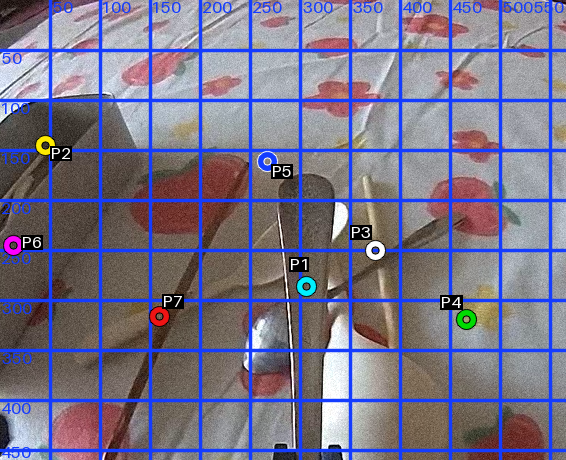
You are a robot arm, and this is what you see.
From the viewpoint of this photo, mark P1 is 14.1 cm away.
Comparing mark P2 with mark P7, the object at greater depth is mark P2.
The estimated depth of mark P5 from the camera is 31.2 cm.
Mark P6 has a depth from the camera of 23.5 cm.
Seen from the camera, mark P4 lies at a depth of 20.8 cm.
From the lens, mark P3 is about 24.4 cm away.
